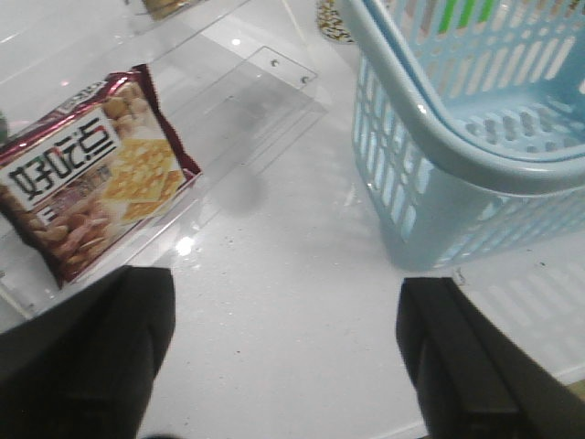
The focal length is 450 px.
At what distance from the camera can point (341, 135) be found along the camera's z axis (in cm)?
48.3

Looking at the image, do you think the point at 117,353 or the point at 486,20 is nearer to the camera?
the point at 117,353

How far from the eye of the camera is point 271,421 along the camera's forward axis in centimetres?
32.5

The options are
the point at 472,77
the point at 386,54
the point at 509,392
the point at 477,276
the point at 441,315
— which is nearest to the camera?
the point at 509,392

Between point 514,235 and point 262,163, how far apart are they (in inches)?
9.42

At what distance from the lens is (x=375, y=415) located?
0.327 m

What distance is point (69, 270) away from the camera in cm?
35.3

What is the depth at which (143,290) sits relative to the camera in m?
0.100

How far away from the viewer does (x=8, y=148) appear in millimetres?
296

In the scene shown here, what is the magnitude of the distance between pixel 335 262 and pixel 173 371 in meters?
0.159

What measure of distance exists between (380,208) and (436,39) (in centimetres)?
16.3

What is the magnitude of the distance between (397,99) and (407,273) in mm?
184

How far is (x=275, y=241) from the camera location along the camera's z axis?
40.7 cm

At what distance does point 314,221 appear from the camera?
421 millimetres

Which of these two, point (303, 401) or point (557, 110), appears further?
point (557, 110)

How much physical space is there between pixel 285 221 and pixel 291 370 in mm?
134

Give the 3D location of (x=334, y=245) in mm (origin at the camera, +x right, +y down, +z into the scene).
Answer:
(37, 42, 406)

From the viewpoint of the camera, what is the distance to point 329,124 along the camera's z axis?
492mm

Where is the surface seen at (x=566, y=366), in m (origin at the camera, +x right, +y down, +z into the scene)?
(0.211, 0.129, 0.349)

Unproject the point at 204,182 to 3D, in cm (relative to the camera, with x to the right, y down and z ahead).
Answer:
(-8.8, -1.7, 44.4)

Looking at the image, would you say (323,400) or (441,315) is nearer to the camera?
(441,315)

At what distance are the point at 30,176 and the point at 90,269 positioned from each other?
96 millimetres

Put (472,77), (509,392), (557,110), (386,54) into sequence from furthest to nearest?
(557,110)
(472,77)
(386,54)
(509,392)
